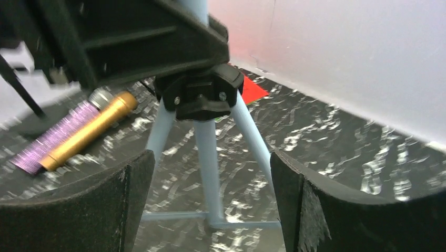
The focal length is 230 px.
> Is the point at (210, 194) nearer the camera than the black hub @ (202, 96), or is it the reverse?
the black hub @ (202, 96)
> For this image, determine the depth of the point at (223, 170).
around 440mm
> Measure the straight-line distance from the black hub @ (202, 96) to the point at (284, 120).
around 414mm
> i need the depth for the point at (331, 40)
around 516mm
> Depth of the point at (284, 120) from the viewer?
around 533mm
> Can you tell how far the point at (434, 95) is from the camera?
around 442mm
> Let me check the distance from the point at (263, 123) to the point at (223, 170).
around 160mm
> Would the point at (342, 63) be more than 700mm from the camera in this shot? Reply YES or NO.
NO
